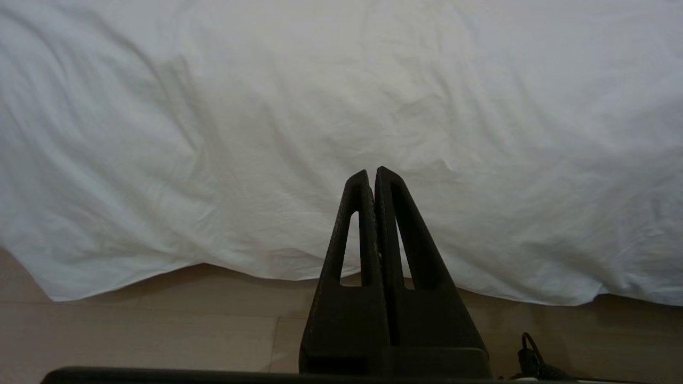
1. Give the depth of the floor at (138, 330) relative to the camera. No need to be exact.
752 mm
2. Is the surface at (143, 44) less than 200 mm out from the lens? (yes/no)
No
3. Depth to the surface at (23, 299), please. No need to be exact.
799 mm
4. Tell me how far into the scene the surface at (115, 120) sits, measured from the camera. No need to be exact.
427 mm
